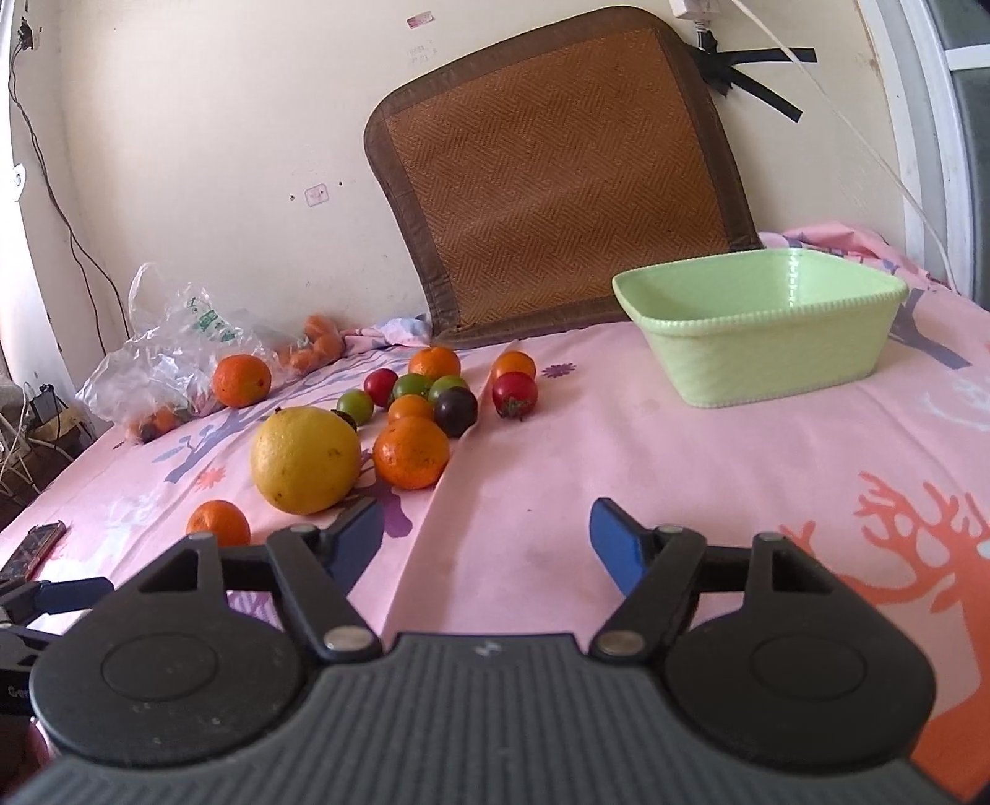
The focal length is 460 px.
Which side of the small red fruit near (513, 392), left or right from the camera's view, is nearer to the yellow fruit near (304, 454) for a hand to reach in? Left
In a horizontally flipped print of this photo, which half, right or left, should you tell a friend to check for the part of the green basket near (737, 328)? Left
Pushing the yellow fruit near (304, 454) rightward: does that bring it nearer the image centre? Yes
